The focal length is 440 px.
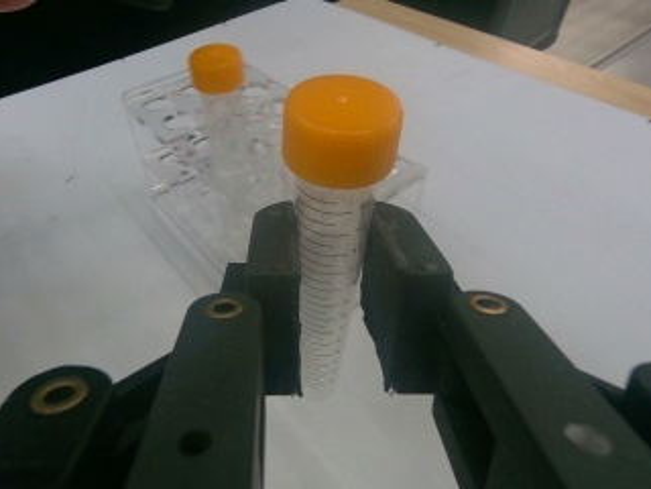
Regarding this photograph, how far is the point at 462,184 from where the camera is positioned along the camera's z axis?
30.5cm

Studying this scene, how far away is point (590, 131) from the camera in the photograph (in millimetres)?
349

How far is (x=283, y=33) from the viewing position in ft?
1.528

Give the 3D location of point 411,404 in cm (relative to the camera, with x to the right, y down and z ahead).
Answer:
(3.9, 7.2, 20.1)

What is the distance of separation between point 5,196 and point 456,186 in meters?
0.306

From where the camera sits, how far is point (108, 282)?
0.242 metres

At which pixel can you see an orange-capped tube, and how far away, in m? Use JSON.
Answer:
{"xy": [334, 219], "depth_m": 0.083}

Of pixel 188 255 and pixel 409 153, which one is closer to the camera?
pixel 188 255

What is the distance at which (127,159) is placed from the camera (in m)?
0.317

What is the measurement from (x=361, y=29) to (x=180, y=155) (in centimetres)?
33.7

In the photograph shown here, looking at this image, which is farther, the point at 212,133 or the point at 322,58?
the point at 322,58

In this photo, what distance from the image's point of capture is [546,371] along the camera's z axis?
60 mm

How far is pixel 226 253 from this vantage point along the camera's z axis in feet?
0.838

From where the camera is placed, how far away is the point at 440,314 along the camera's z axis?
80mm

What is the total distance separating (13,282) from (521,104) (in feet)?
1.279

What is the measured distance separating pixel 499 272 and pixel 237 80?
6.90 inches

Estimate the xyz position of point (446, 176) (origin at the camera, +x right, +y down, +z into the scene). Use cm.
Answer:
(8.3, -4.7, 31.0)

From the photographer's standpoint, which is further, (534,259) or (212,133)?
(534,259)
